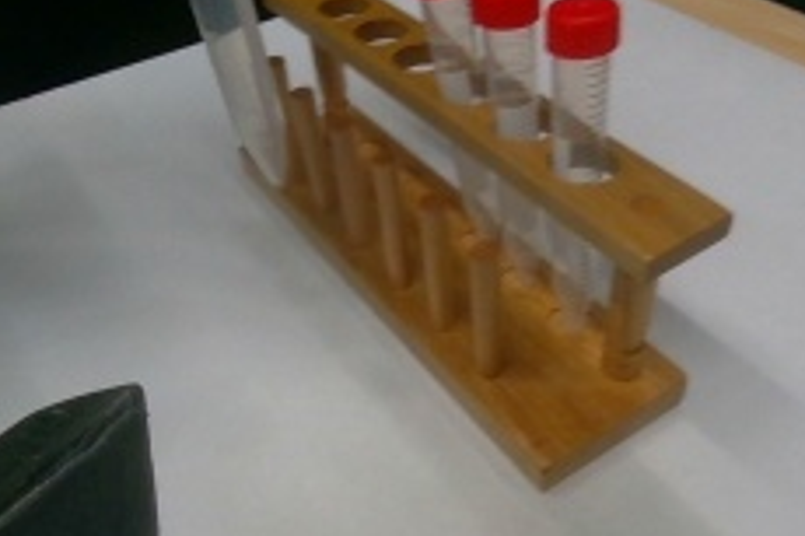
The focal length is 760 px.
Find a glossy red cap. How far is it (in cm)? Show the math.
Pixel: (586, 12)
Edge pixels: (547, 26), (617, 26)
Size in pixels = 617 - 547 = 70 px
Physical size ≈ 1.9 cm
Depth = focal length * physical size / size in pixels = 760 * 1.9 / 70 = 20.6 cm
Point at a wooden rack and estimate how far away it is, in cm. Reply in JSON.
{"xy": [558, 387], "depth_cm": 27.0}
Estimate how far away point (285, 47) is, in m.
0.490
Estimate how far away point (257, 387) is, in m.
0.296
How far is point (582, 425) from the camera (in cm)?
25.8
